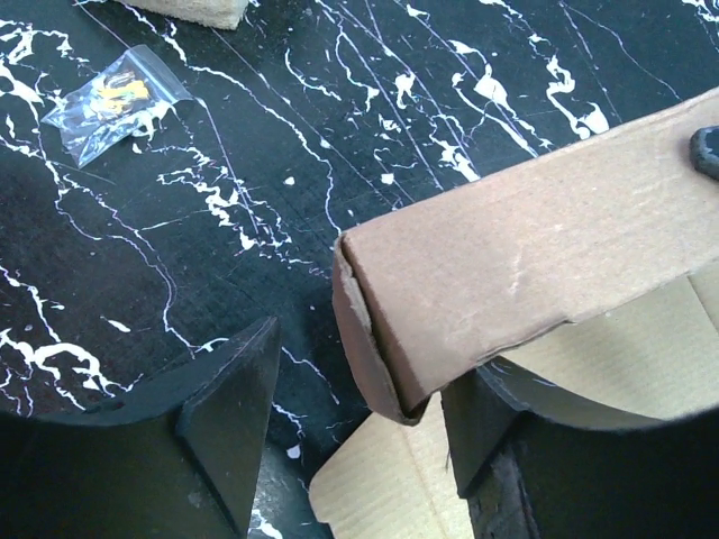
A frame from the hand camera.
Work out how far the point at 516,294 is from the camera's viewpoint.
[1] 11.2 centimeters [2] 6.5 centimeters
1
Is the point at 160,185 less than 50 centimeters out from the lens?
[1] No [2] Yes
2
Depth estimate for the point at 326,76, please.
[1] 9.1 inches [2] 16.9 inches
1
